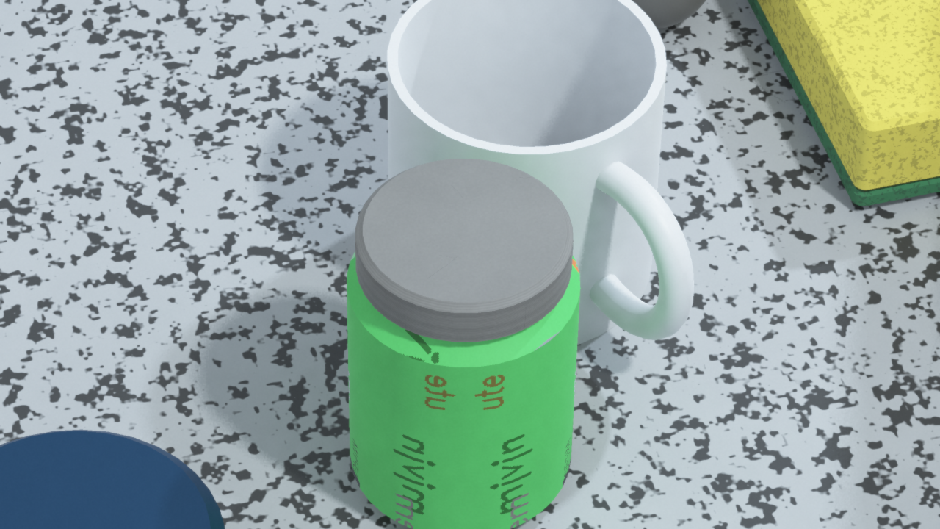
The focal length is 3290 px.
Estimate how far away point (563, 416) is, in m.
0.907
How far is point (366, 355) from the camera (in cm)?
88.4
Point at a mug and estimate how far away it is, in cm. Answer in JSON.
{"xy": [548, 101], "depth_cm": 100.6}
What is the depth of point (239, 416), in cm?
95.6
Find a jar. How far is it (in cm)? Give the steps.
Pixel: (462, 346)
Edge pixels: (348, 343), (576, 343)
Size in the image = 576 - 348 = 228 px
Actual size: about 6.2 cm
Distance from the camera = focal length * actual size / size in the image = 3290 * 6.2 / 228 = 89.5 cm
